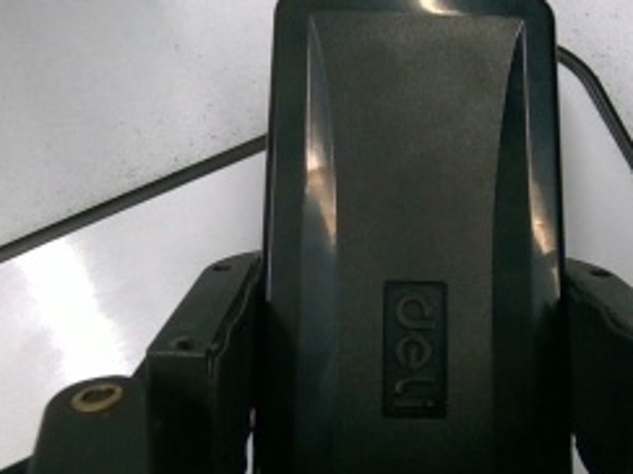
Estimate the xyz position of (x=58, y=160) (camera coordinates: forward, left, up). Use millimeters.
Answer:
(128, 57, 17)

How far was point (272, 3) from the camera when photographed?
0.135 metres

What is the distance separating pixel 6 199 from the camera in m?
0.126

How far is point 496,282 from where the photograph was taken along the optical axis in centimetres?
7.8

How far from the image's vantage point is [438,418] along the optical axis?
74mm

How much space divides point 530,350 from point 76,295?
0.296ft

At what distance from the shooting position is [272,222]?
82 mm

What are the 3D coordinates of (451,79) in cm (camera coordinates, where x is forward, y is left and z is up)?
(8.5, -2.1, 2.4)

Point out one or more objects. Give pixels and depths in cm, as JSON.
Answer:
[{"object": "black oblong box", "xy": [412, 282], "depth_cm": 7.8}]

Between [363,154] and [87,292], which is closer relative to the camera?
[363,154]

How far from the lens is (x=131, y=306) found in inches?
4.68

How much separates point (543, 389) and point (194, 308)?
1.87 inches

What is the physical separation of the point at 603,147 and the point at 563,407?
0.074m

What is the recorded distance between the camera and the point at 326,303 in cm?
7.8

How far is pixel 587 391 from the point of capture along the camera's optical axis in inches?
2.79

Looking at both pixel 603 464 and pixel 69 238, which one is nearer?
pixel 603 464

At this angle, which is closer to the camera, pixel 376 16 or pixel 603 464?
pixel 603 464

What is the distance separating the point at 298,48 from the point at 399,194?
28mm
